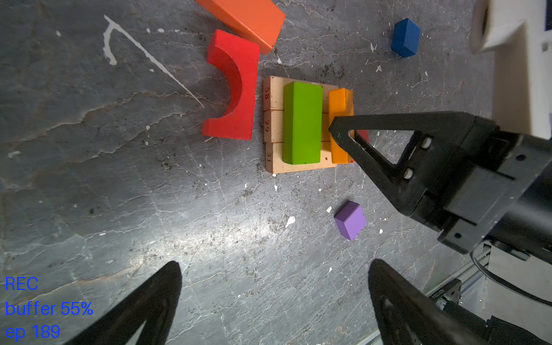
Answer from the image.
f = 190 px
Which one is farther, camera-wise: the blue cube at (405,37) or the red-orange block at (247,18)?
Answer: the blue cube
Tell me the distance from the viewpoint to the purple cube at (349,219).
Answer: 8.5 inches
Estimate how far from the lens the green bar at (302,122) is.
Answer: 6.1 inches
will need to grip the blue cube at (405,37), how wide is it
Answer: 1.3 inches
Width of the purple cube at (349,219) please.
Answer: 1.4 inches
